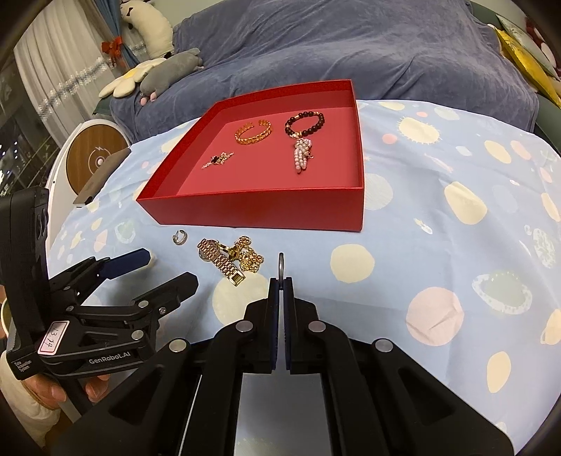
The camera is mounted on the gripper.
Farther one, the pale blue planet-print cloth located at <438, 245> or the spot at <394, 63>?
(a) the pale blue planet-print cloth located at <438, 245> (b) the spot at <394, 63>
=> b
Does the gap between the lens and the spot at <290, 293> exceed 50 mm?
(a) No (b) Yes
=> b
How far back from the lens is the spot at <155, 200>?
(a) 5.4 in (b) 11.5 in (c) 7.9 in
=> c
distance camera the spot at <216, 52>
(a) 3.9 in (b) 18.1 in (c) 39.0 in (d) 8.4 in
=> c
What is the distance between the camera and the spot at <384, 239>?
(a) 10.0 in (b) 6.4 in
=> b
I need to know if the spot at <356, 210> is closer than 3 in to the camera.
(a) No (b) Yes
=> a
